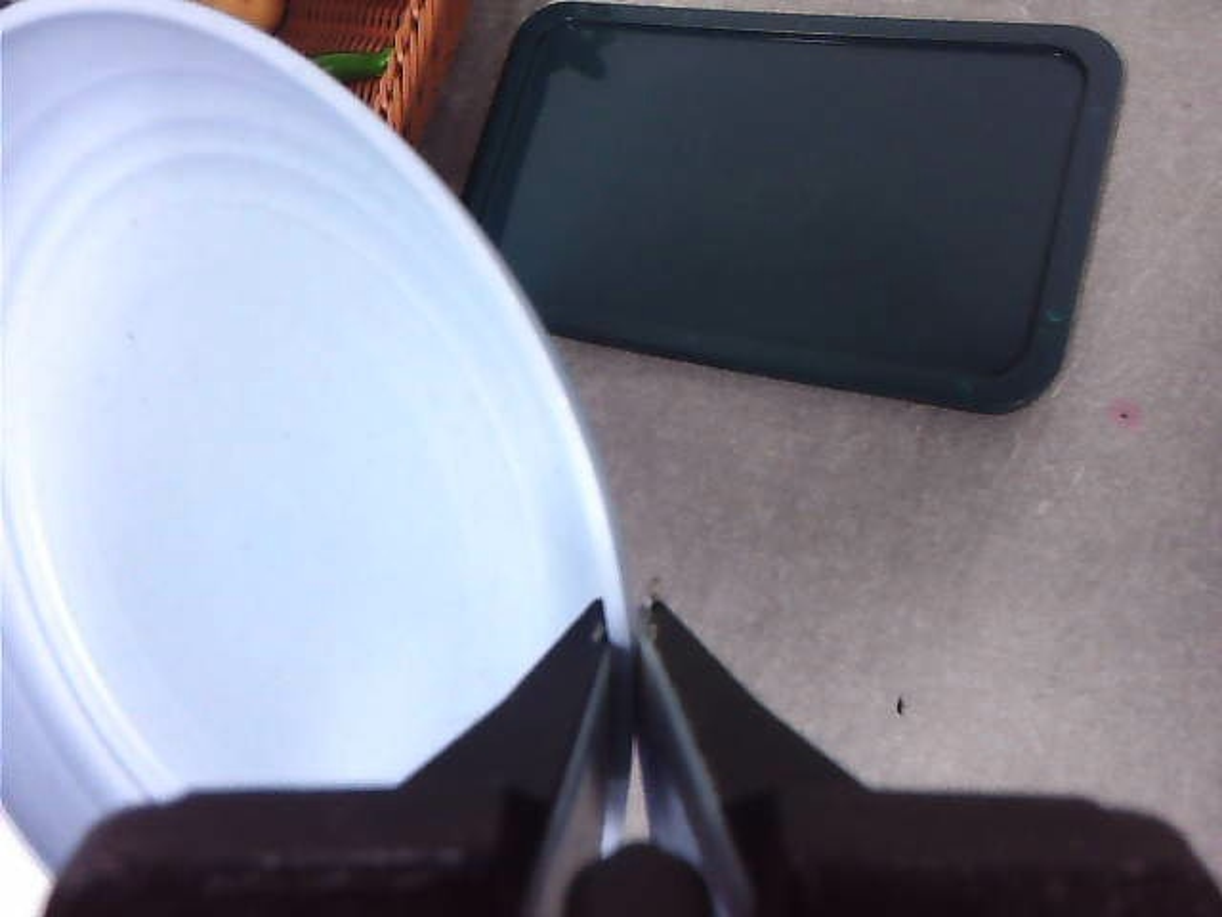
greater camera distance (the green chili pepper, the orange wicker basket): green chili pepper
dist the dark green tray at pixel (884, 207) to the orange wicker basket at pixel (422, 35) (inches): 8.2
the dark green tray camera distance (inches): 14.0
